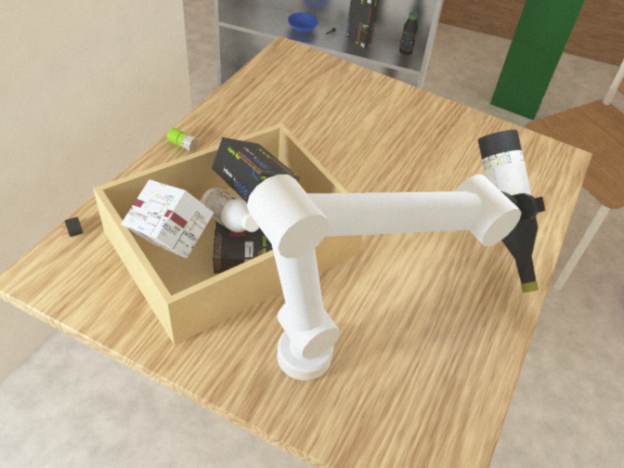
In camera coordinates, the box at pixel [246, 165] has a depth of 1.130 m.
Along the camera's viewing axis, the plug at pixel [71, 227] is 1.215 m out.
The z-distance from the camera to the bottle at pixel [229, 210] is 1.111 m.
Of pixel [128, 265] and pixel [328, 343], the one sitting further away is pixel [128, 265].
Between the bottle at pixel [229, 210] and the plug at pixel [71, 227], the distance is 0.328 m.
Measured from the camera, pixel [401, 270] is 1.234 m away.
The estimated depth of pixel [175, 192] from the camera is 1.065 m.
